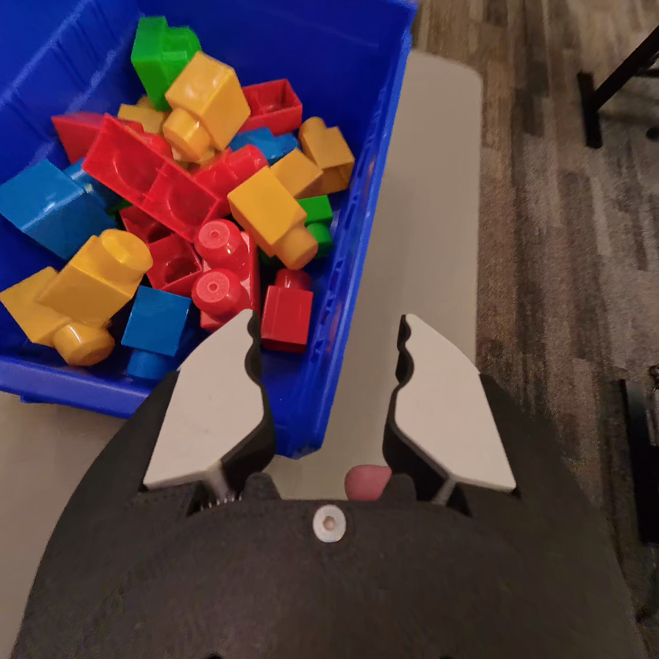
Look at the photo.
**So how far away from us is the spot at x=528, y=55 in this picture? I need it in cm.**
Depth: 163.3 centimetres.

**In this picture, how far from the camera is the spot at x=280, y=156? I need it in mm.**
About 220 millimetres.

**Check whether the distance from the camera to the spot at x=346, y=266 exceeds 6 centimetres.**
Yep

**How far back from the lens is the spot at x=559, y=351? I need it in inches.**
44.0 inches or so.

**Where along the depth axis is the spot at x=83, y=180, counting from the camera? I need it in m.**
The camera is 0.162 metres from the spot at x=83, y=180.

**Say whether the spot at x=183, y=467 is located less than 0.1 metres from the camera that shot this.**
Yep

